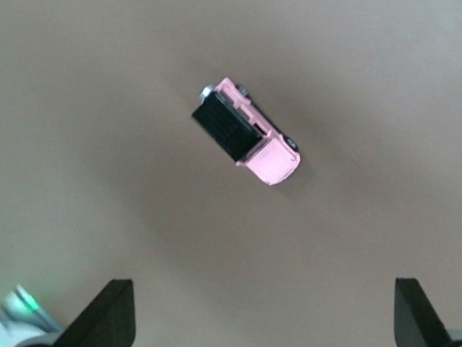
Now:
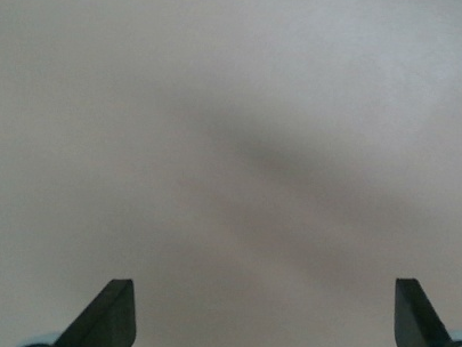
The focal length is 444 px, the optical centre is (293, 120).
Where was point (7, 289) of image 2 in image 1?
[0, 120]
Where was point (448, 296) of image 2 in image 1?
[445, 241]
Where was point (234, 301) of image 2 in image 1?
[225, 190]
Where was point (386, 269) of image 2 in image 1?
[389, 198]
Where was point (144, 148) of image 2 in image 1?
[168, 8]
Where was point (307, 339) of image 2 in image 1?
[289, 246]
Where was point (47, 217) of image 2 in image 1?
[52, 57]
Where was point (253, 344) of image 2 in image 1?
[235, 236]
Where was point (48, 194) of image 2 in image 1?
[58, 33]
